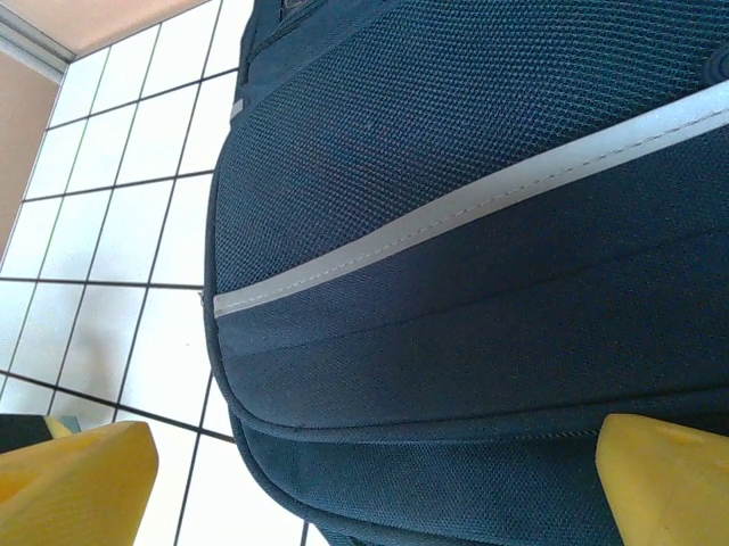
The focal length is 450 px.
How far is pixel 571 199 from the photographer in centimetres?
11.4

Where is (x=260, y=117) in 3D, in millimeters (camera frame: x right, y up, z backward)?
(-45, 70, -194)

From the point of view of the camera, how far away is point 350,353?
14.4 centimetres

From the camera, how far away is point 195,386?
320mm

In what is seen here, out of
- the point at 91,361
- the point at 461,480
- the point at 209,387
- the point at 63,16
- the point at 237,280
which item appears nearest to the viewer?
the point at 461,480

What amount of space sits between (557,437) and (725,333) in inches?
1.66

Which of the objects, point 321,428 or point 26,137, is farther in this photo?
point 26,137

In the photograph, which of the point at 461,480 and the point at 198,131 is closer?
the point at 461,480

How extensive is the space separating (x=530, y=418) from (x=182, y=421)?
0.905ft

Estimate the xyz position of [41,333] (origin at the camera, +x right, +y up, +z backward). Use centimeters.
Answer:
(-32.5, -5.6, -44.8)

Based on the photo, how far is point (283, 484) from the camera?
153mm

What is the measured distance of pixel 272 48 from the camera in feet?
0.792

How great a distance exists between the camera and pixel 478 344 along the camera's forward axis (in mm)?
122

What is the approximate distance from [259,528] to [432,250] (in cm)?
21.8

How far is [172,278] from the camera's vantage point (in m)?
0.366

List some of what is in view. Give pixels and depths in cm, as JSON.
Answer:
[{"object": "large navy-blue fabric backpack", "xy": [478, 171], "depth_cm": 12.9}]

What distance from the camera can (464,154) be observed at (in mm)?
133

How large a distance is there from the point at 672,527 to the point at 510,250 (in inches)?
2.73
